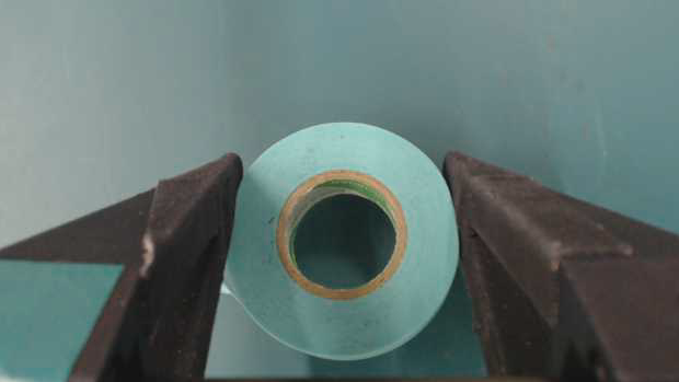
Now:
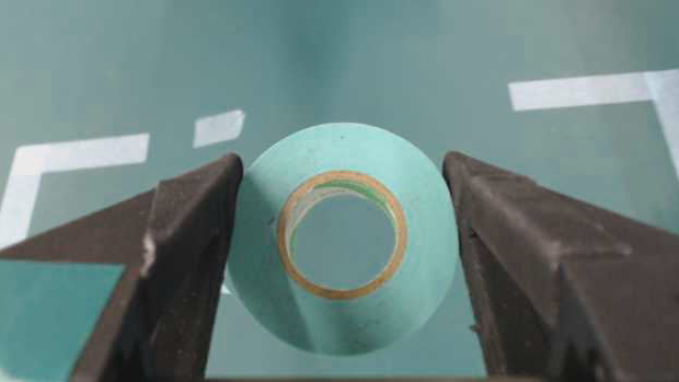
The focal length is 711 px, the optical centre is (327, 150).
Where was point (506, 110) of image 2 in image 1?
out of view
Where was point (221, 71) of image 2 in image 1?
out of view
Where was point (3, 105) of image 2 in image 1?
out of view
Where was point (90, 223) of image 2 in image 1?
on the gripper
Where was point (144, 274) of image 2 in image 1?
on the gripper
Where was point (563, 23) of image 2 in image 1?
out of view
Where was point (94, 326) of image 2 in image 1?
on the gripper
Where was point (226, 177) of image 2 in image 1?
on the gripper
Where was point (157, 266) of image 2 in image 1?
on the gripper
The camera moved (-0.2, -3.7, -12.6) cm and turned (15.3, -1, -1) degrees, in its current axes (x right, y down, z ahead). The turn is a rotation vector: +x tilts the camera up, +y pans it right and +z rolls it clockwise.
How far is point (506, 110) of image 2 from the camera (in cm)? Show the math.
In image 1: out of view, so can't triangulate
Estimated depth: about 36.3 cm
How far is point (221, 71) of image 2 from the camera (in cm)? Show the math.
In image 1: out of view, so can't triangulate
Estimated depth: about 40.0 cm
